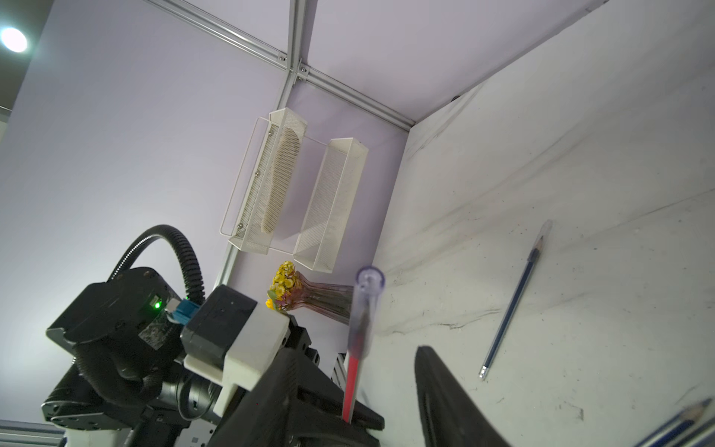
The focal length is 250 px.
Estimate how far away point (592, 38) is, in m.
0.317
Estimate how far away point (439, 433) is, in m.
0.073
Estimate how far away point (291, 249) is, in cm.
73.1
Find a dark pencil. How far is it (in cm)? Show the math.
Location: (537, 249)
Endpoints: (479, 378), (550, 220)
Apparent size = √((550 − 479)² + (378 − 220)²) = 173 px
Real size ≈ 20.5 cm
Depth = focal length × real size / apparent size = 250 × 20.5 / 173 = 29.6 cm
